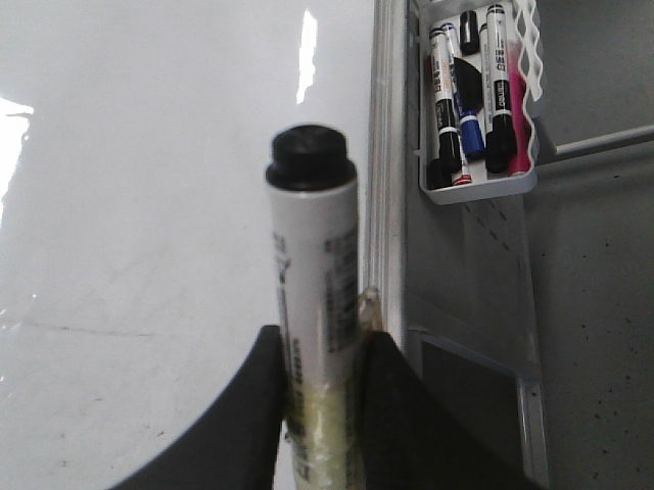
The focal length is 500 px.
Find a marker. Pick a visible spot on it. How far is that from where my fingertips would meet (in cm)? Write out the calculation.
Where the fingertips would meet: at (325, 367), depth ≈ 11.6 cm
Marker: at (310, 174), depth ≈ 7.9 cm
Ahead = object depth - fingertip depth = 7.9 - 11.6 = -3.7 cm
Right of the fingertips ≈ -0.2 cm
Down from the fingertips ≈ -4.1 cm
Total distance = sqrt(ahead^2 + right^2 + down^2) = sqrt((-3.7)^2 + (-0.2)^2 + (-4.1)^2) = 5.5 cm
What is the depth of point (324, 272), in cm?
8.8
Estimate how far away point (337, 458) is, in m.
0.11
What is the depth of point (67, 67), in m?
0.23
